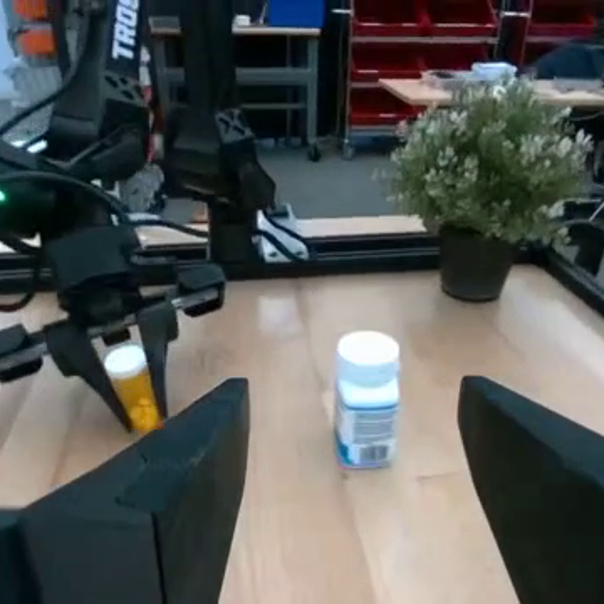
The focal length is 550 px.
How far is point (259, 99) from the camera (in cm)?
441.6
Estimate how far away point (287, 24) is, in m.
4.088
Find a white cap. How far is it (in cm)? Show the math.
Position in the image: (368, 349)
Endpoints: (338, 358), (398, 358)
Size in pixels = 398 - 338 = 60 px
True size: about 3.7 cm
Distance from the camera = focal length * true size / size in pixels = 550 * 3.7 / 60 = 33.9 cm
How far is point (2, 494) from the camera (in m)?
0.346
